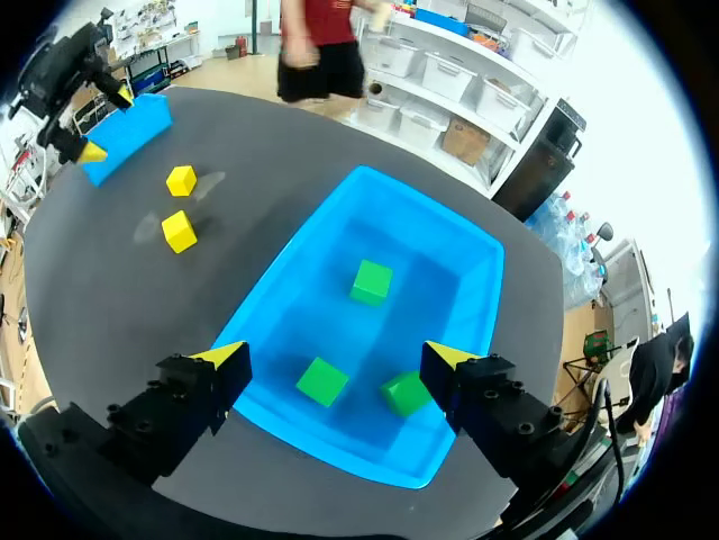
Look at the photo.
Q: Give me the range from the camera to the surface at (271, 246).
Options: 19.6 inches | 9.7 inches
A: 9.7 inches
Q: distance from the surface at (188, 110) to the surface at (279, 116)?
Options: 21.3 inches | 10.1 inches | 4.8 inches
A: 10.1 inches
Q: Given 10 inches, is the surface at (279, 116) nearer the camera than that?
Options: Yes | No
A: No
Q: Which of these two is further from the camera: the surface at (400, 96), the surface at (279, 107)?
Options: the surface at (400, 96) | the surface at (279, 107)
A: the surface at (400, 96)
